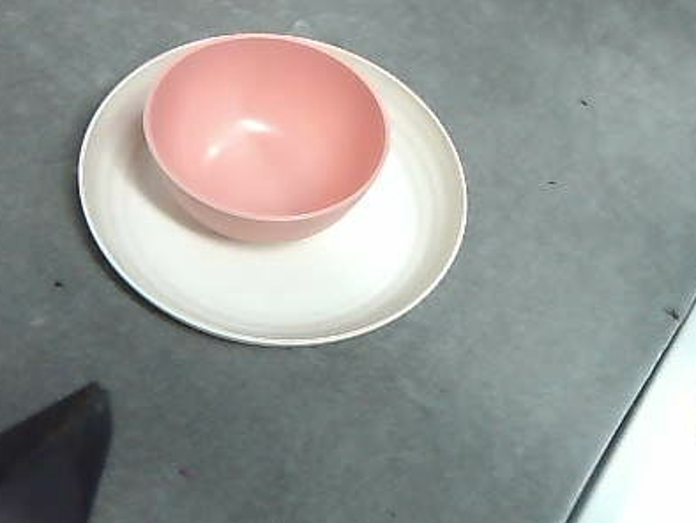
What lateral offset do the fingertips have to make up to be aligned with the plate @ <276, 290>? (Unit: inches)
Left: 2.7 inches.
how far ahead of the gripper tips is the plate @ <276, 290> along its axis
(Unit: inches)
~10.2 inches.
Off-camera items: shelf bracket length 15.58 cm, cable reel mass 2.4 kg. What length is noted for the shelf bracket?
15.58 cm
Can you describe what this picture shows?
A pink bowl sits on a cream-white plate on a grey surface, with a dark pointed shape at the lower left and a bright white area at the lower right.
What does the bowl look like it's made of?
It looks like smooth plastic.
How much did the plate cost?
I can't tell from the photo.
